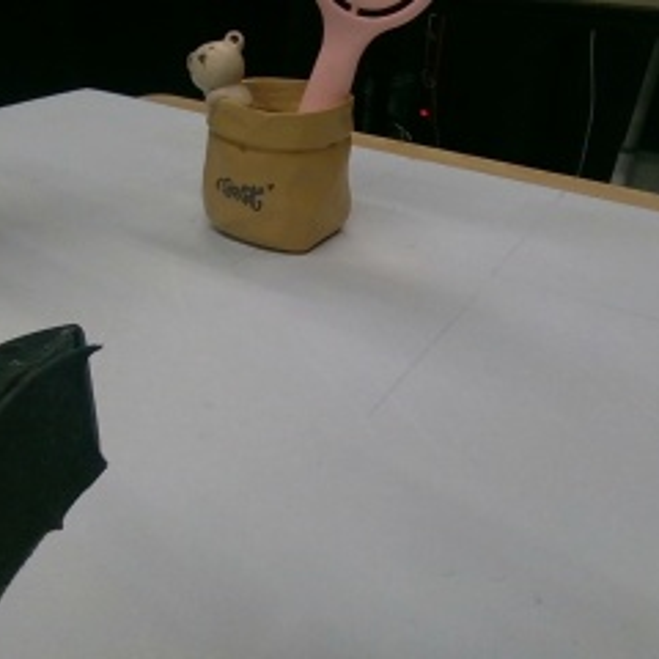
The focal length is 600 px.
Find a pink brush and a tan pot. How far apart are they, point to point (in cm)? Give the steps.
Pink brush: at (330, 78), depth ≈ 30.8 cm
Tan pot: at (275, 185), depth ≈ 30.8 cm
Gap in the image plane ≈ 6.2 cm
Depth gap = 30.8 − 30.8 = 0.0 cm
Total distance = √(gap in the image plane² + depth gap²) = √(6.2² + 0.0²) = 6.2 cm
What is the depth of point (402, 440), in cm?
21.1
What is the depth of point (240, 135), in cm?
30.1
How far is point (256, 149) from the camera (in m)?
0.301
